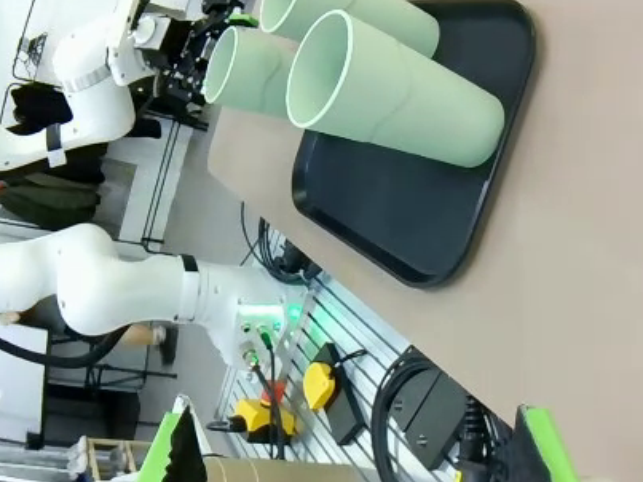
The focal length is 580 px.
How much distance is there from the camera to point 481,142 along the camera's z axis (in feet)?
1.392

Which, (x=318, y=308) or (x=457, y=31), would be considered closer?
(x=457, y=31)

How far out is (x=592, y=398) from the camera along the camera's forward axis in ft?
1.126

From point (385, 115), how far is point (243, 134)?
55.1 cm

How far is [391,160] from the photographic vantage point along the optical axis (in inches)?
21.67

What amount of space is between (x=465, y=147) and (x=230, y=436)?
2.071ft

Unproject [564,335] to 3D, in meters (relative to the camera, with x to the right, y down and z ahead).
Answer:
(0.165, 0.064, 0.369)

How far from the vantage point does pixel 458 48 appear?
48.6 cm

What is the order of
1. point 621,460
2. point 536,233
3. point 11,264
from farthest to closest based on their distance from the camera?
1. point 11,264
2. point 536,233
3. point 621,460

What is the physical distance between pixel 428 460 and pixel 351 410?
0.489ft

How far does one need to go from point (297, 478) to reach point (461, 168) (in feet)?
1.354

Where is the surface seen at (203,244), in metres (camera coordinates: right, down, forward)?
(-0.626, 0.019, 3.043)

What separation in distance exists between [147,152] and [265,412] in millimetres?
2740

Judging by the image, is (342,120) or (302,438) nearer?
(342,120)

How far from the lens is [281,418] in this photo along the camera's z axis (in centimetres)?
79.7

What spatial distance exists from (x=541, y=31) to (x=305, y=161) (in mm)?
342

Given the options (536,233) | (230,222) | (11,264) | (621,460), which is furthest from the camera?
(230,222)

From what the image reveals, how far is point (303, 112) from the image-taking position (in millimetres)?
396

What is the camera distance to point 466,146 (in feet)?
1.388

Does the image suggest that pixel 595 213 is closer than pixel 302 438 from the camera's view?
Yes

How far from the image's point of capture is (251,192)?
0.828 m

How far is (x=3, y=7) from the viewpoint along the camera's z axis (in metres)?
2.663

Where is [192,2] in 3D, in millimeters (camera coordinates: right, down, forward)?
(-729, -1352, 3058)
